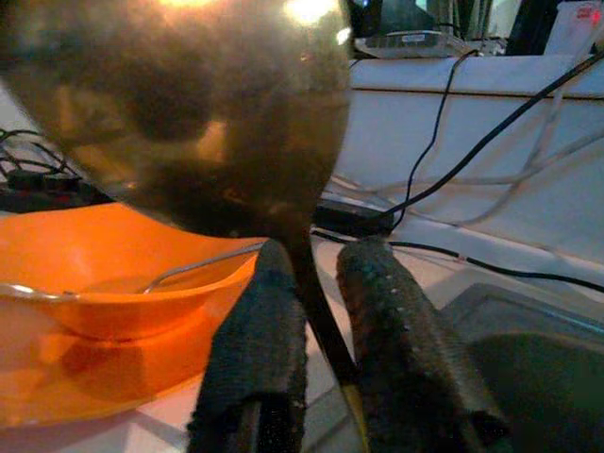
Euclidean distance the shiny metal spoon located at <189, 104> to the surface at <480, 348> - 309 millimetres
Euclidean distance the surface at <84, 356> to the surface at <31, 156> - 517 millimetres
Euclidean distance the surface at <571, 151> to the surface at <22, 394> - 457 millimetres
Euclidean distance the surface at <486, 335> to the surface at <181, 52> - 321 millimetres
